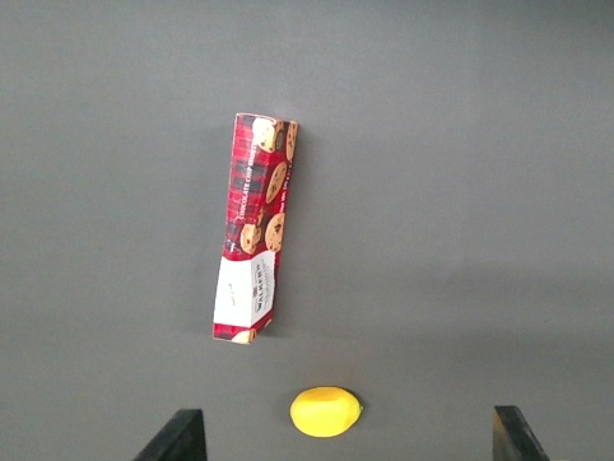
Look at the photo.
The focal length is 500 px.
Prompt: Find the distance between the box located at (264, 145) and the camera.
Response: 46.6 centimeters

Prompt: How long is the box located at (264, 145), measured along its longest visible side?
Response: 22.6 centimeters

